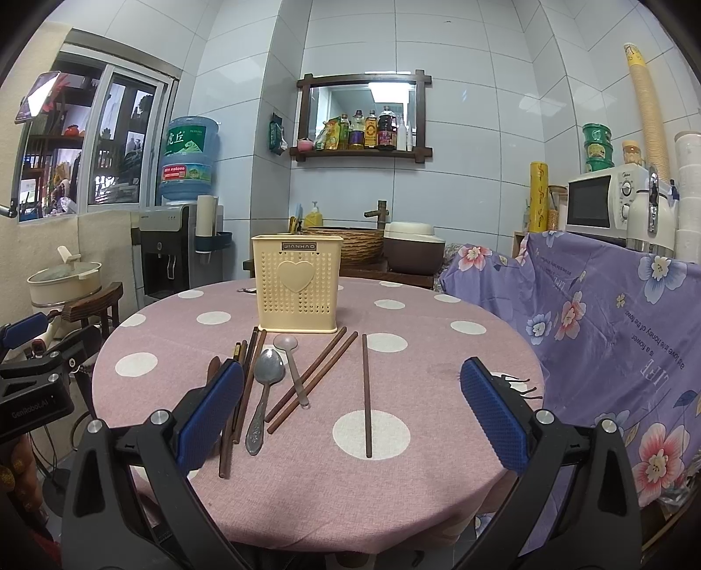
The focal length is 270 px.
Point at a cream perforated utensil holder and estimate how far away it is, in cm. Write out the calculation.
Location: (298, 270)
Endpoints: (256, 282), (337, 284)
Apparent size = √((337 − 256)² + (284 − 282)²) = 81 px
Real size ≈ 13.0 cm
Distance = focal length × real size / apparent size = 270 × 13.0 / 81 = 43.3 cm
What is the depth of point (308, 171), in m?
1.43
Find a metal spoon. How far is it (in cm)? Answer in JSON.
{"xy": [268, 371], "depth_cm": 29.4}
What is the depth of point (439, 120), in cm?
121.6
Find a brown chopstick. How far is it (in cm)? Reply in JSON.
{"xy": [288, 410], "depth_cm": 24.2}
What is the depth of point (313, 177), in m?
1.43
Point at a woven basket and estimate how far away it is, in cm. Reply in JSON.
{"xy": [361, 246], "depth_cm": 106.3}
